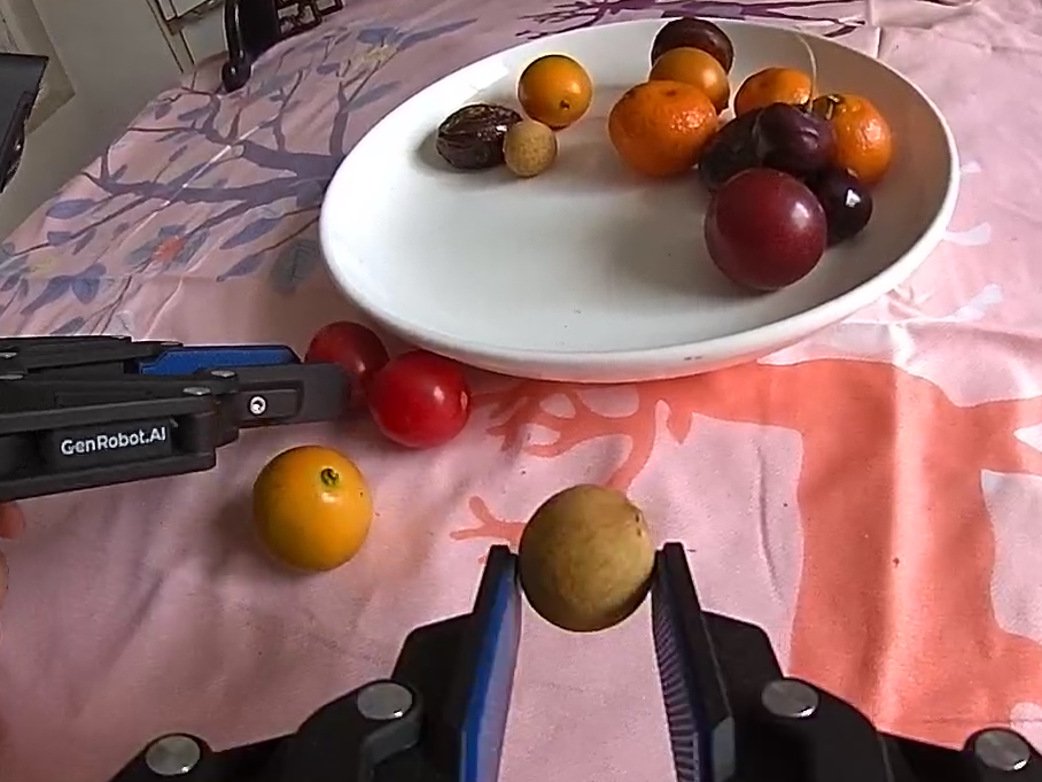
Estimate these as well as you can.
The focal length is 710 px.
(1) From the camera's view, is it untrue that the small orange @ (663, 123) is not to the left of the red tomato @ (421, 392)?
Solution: No
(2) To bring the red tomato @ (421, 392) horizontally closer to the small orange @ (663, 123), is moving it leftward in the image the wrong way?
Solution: Yes
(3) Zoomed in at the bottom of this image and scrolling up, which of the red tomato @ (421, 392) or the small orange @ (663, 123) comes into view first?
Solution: The red tomato
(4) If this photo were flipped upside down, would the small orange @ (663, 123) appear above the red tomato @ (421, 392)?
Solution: No
